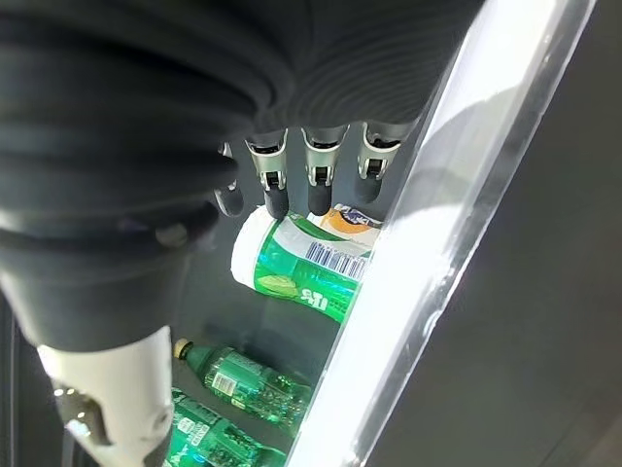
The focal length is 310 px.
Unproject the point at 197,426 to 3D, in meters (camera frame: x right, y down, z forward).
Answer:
(-0.100, 0.181, 0.315)

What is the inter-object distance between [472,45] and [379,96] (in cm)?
6.8

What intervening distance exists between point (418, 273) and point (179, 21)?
0.338ft

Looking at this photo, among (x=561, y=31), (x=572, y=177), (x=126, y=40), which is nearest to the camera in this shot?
(x=126, y=40)

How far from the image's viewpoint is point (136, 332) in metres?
0.06

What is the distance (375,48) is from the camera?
2.45 inches

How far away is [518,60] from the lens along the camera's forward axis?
4.25 inches

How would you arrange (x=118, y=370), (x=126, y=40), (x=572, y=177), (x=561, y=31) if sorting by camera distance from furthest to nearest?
1. (x=572, y=177)
2. (x=561, y=31)
3. (x=118, y=370)
4. (x=126, y=40)

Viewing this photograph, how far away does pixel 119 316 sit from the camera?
57mm

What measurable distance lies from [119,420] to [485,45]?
0.526 feet

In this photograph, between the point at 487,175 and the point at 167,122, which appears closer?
the point at 167,122

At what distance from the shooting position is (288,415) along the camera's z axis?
333 mm

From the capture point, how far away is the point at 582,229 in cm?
22.1

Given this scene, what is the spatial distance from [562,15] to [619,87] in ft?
0.49

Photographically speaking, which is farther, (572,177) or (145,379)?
(572,177)

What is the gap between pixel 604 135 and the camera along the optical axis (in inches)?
7.97

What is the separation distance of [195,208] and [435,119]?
106 millimetres

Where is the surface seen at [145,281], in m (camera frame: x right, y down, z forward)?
(-0.028, 0.006, 0.057)

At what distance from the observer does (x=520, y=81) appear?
10.8cm

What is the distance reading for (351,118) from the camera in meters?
0.09

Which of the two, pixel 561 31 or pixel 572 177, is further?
pixel 572 177

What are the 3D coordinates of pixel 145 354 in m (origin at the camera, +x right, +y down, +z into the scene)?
(-0.031, 0.022, 0.064)

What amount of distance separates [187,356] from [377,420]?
352 millimetres
